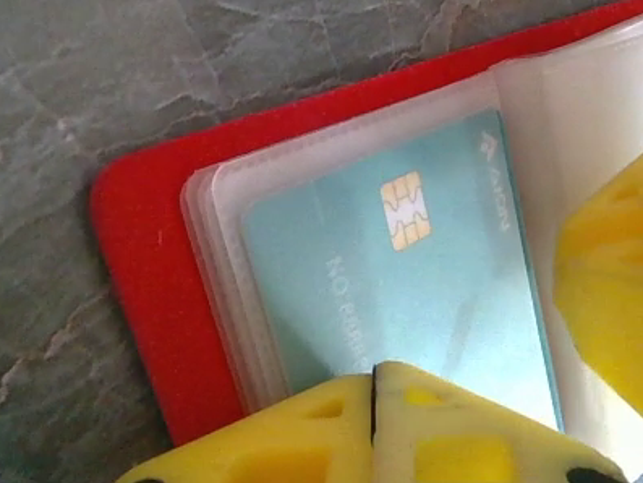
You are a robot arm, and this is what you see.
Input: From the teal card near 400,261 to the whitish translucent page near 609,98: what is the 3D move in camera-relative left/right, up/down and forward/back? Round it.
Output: 4 cm right, 3 cm up, 3 cm forward.
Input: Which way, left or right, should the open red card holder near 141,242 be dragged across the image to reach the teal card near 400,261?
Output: Right.
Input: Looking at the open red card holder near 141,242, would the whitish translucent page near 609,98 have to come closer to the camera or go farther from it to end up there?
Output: Closer.
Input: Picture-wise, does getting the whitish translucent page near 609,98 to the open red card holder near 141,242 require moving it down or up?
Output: Down.
